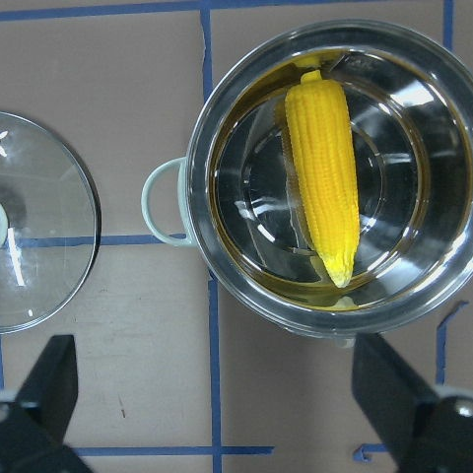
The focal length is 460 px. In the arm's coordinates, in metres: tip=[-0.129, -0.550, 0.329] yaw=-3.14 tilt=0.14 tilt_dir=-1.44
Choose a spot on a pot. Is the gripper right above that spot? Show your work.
Pot: pixel (416, 103)
Going straight down, the gripper lands at: (206, 268)
Offset right in the picture: about 0.172 m
Offset up in the picture: about 0.129 m
Picture right, in the arm's axes = (cos(yaw), sin(yaw)) = (cos(-3.14), sin(-3.14)) = (-1.000, -0.002)
Picture up, in the arm's axes = (-sin(yaw), cos(yaw)) = (0.002, -1.000)
Move = offset right * picture right + offset up * picture up = 0.172 * (-1.000, -0.002) + 0.129 * (0.002, -1.000) = (-0.172, -0.129) m
New position = tip + move = (-0.129, -0.550) + (-0.172, -0.129) = (-0.301, -0.679) m
Distance to move = sqrt((-0.172)^2 + (-0.129)^2) = 0.215 m
Lined up (within 0.02 m)? 0.215 >= 0.02, so no
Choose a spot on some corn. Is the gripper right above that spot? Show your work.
Corn: pixel (317, 118)
Going straight down, the gripper lands at: (206, 268)
Offset right in the picture: about 0.092 m
Offset up in the picture: about 0.118 m
Picture right, in the arm's axes = (cos(yaw), sin(yaw)) = (cos(-3.14), sin(-3.14)) = (-1.000, -0.002)
Picture up, in the arm's axes = (-sin(yaw), cos(yaw)) = (0.002, -1.000)
Move = offset right * picture right + offset up * picture up = 0.092 * (-1.000, -0.002) + 0.118 * (0.002, -1.000) = (-0.092, -0.118) m
New position = tip + move = (-0.129, -0.550) + (-0.092, -0.118) = (-0.221, -0.668) m
Distance to move = sqrt((-0.092)^2 + (-0.118)^2) = 0.150 m
Lined up (within 0.02 m)? 0.150 >= 0.02, so no
